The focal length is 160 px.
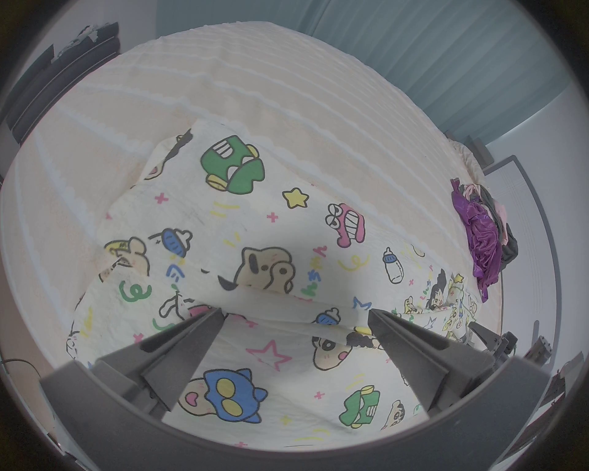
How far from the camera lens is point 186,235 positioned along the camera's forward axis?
0.10 meters

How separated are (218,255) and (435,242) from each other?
30.8 centimetres

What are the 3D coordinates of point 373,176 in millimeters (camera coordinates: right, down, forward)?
(105, -79, 193)

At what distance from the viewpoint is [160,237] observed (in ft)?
0.30

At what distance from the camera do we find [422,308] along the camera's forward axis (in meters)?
0.15

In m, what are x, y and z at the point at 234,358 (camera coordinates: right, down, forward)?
(-0.040, 0.083, 0.087)

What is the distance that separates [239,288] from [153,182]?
10.9 centimetres

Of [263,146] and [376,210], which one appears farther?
[376,210]

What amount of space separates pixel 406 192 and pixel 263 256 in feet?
0.79

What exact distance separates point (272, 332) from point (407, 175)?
30.9 centimetres

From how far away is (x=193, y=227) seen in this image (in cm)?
10.3

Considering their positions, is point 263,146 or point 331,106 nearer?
point 263,146

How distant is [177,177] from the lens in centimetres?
10.6

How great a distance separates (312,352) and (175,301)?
0.10m

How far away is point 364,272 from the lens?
5.01 inches

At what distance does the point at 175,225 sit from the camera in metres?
0.10

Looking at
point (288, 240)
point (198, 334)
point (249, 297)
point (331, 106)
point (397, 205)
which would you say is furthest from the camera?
point (331, 106)

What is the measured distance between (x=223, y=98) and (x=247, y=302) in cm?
22.8

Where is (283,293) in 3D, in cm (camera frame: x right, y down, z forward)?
(-0.8, 4.2, 11.1)

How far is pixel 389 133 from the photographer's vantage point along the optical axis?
0.27 metres

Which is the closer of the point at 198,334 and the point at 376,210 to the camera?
the point at 198,334

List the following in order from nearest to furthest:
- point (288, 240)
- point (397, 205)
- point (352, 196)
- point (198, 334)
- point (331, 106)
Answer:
1. point (198, 334)
2. point (288, 240)
3. point (352, 196)
4. point (397, 205)
5. point (331, 106)

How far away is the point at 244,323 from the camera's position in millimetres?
97
